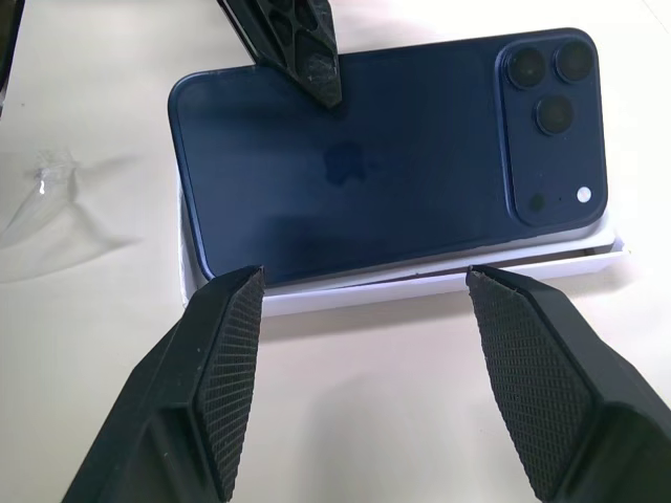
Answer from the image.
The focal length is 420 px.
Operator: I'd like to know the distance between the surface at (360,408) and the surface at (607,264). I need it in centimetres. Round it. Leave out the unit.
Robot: 12
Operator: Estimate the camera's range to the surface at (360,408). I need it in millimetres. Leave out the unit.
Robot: 142
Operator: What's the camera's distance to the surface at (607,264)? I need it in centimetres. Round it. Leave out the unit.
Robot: 17
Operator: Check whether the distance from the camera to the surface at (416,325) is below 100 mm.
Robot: no
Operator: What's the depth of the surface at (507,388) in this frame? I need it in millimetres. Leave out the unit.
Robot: 80
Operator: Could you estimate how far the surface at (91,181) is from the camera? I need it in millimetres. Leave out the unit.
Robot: 173
